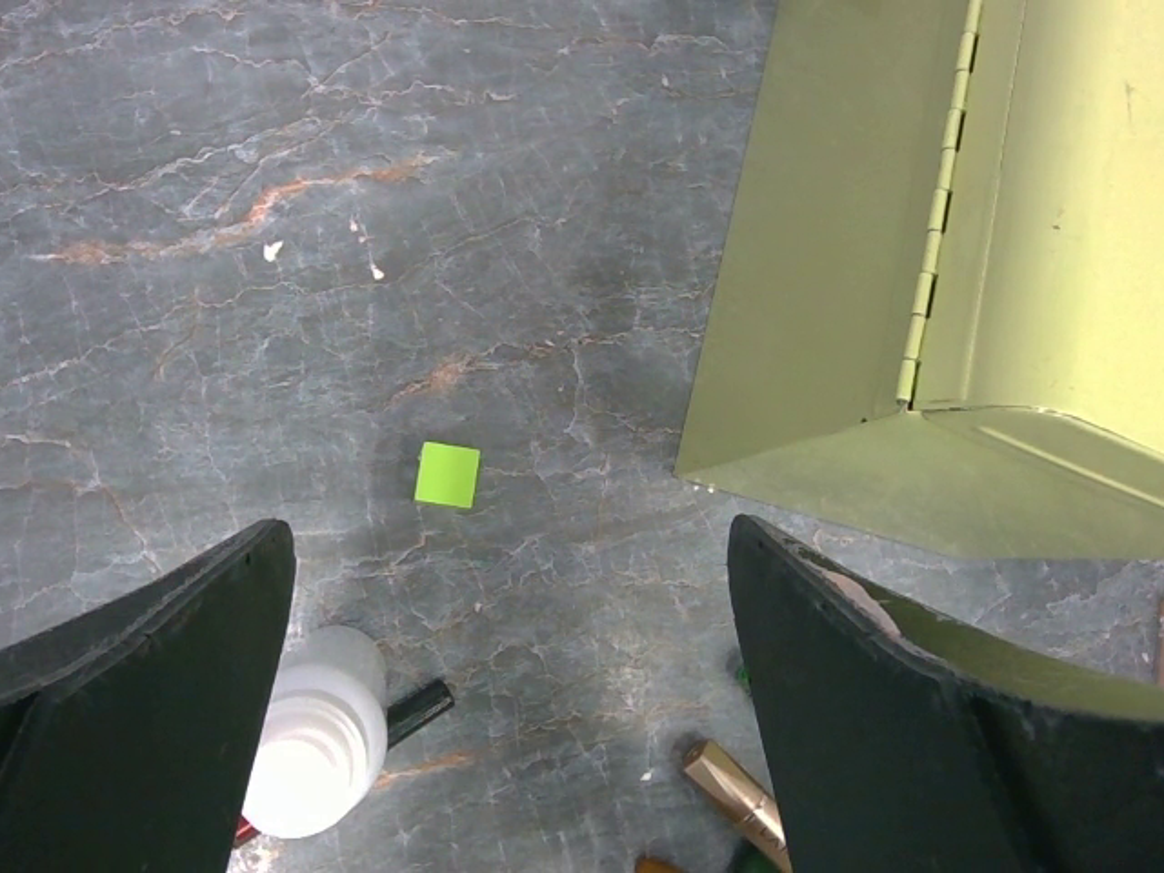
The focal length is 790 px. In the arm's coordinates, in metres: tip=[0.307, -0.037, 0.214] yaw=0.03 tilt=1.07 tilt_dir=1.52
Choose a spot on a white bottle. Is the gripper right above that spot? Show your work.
White bottle: pixel (317, 753)
Where the gripper would land: (446, 566)
Error right in the image ~ -0.038 m
Error up in the image ~ -0.049 m
Image right, in the arm's axes = (cos(yaw), sin(yaw)) = (cos(0.03), sin(0.03)) = (1.000, 0.030)
Image up, in the arm's axes = (-sin(yaw), cos(yaw)) = (-0.030, 1.000)
Move = error right * image right + error up * image up = -0.038 * (1.000, 0.030) + (-0.049) * (-0.030, 1.000) = (-0.037, -0.050) m
Goal = tip + move = (0.307, -0.037) + (-0.037, -0.050) = (0.270, -0.087) m
Length of the move = sqrt((-0.037)**2 + (-0.050)**2) = 0.062 m
Lined up (within 0.02 m)? 0.062 >= 0.02, so no
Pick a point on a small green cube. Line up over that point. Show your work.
Small green cube: pixel (448, 473)
Where the gripper would land: (446, 566)
Error right in the image ~ -0.001 m
Error up in the image ~ 0.037 m
Image right, in the arm's axes = (cos(yaw), sin(yaw)) = (cos(0.03), sin(0.03)) = (1.000, 0.030)
Image up, in the arm's axes = (-sin(yaw), cos(yaw)) = (-0.030, 1.000)
Move = error right * image right + error up * image up = -0.001 * (1.000, 0.030) + 0.037 * (-0.030, 1.000) = (-0.002, 0.037) m
Goal = tip + move = (0.307, -0.037) + (-0.002, 0.037) = (0.305, 0.000) m
Length of the move = sqrt((-0.002)**2 + 0.037**2) = 0.037 m
Lined up to begin with (within 0.02 m)? 0.037 >= 0.02, so no
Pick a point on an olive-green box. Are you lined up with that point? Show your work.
Olive-green box: pixel (1008, 253)
Where the gripper would land: (446, 566)
Error right in the image ~ 0.124 m
Error up in the image ~ 0.068 m
Image right, in the arm's axes = (cos(yaw), sin(yaw)) = (cos(0.03), sin(0.03)) = (1.000, 0.030)
Image up, in the arm's axes = (-sin(yaw), cos(yaw)) = (-0.030, 1.000)
Move = error right * image right + error up * image up = 0.124 * (1.000, 0.030) + 0.068 * (-0.030, 1.000) = (0.122, 0.072) m
Goal = tip + move = (0.307, -0.037) + (0.122, 0.072) = (0.429, 0.035) m
Length of the move = sqrt(0.122**2 + 0.072**2) = 0.142 m
Lined up (within 0.02 m)? 0.142 >= 0.02, so no
